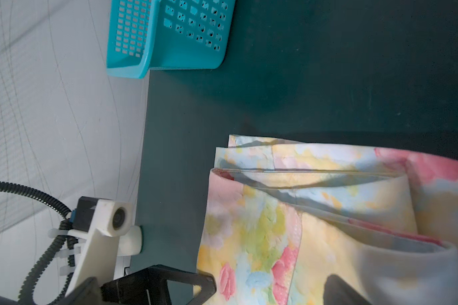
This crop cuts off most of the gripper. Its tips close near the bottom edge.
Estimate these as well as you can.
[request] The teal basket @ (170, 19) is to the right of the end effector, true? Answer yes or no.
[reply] No.
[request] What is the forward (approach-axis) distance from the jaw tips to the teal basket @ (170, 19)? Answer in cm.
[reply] Approx. 19.3 centimetres.
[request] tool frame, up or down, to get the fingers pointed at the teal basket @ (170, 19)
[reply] Up.
